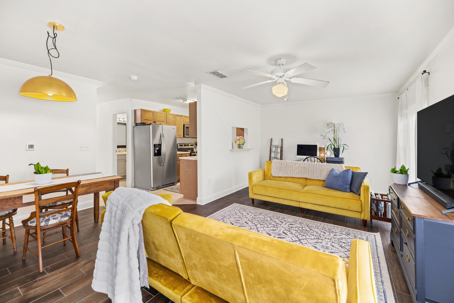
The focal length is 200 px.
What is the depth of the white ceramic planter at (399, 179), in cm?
240.6
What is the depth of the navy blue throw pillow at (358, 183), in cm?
318.8
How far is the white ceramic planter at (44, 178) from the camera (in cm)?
244.5
